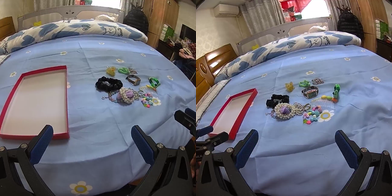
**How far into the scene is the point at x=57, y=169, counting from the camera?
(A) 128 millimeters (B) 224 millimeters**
(A)

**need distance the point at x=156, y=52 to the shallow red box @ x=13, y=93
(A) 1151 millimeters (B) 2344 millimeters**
(A)

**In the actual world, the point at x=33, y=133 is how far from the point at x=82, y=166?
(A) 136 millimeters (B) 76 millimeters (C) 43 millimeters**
(A)

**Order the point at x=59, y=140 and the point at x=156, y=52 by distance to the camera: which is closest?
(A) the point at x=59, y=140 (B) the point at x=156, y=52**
(A)

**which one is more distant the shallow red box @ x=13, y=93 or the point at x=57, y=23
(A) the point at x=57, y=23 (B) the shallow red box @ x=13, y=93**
(A)

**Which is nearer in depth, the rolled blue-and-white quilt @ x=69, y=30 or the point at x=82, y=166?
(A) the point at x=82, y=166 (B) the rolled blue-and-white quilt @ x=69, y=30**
(A)

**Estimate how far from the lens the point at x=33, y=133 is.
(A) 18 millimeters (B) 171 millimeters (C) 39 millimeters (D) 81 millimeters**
(B)

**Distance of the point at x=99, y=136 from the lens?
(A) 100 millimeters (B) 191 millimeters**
(B)

